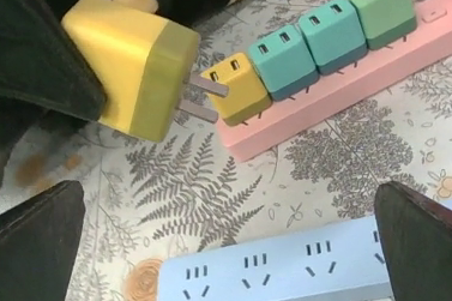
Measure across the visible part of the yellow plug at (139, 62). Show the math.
Real size ≈ 3.7 cm
Edges: (98, 78), (197, 40)
Apparent size = √((197 - 98)² + (78 - 40)²) = 106 px
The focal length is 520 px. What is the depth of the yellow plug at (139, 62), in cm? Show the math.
Distance from the camera = focal length × real size / apparent size = 520 × 3.7 / 106 = 18.2 cm
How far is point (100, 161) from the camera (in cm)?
49.5
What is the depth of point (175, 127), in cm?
48.2
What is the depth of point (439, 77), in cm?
39.8
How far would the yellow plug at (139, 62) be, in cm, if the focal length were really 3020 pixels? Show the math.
Distance from the camera = focal length × real size / apparent size = 3020 × 3.7 / 106 = 105.4 cm
